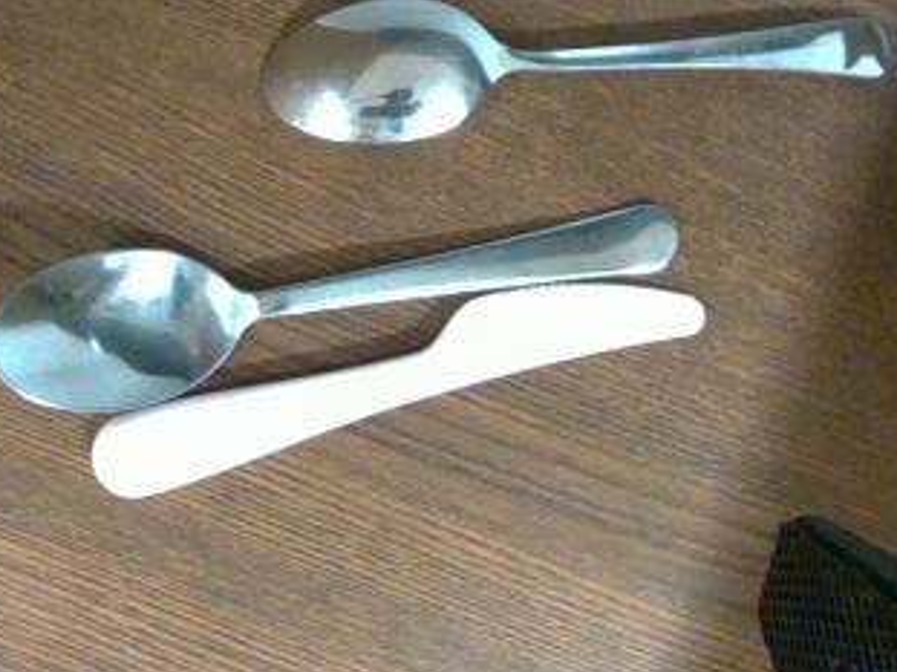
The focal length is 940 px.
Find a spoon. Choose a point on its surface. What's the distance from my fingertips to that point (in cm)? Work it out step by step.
Where the fingertips would meet: pixel (320, 572), depth ≈ 9.5 cm
Spoon: pixel (379, 76), depth ≈ 26.5 cm
Ahead = object depth − fingertip depth = 26.5 − 9.5 = 17.0 cm
Right of the fingertips ≈ 1.5 cm
Down from the fingertips ≈ -8.0 cm
Straight-line distance = √(ahead² + right² + down²) = √(17.0² + 1.5² + (-8.0)²) = 18.8 cm
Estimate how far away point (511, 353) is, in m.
0.26
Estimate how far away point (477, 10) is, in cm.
27.6
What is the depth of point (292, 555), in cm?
25.0
